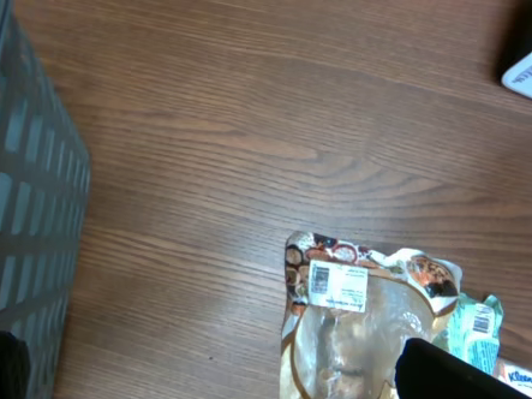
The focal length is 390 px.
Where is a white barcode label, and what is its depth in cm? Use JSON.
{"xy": [336, 280], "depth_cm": 34.0}
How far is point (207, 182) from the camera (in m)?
0.38
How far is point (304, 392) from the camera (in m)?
0.35
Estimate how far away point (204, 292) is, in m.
0.37
